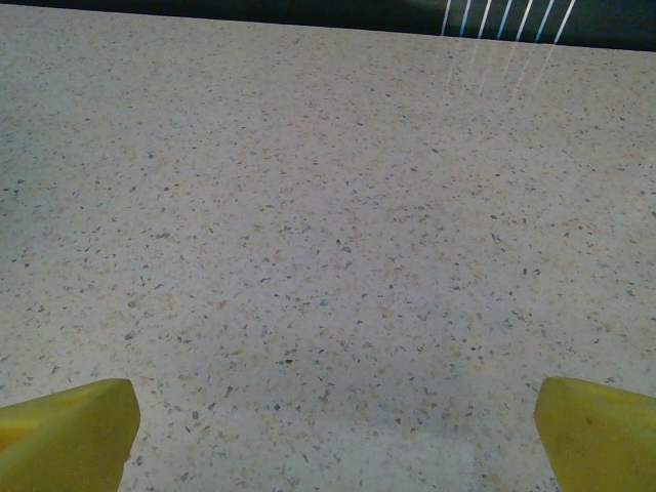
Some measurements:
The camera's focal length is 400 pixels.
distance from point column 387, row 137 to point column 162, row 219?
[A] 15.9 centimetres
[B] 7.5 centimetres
[A]
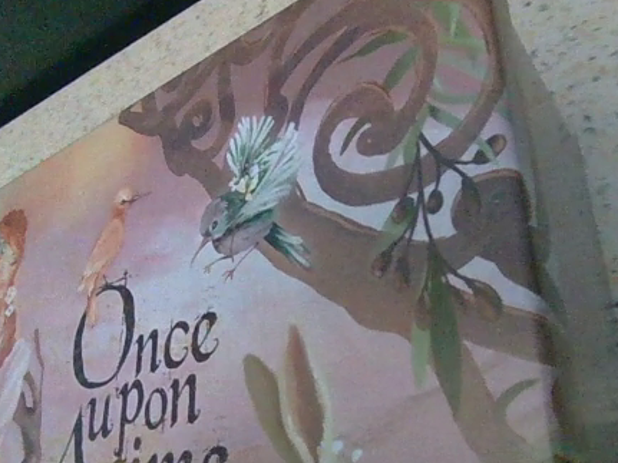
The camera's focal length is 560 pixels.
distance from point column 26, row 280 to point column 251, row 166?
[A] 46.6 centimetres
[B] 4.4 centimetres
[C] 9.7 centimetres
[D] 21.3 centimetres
[C]
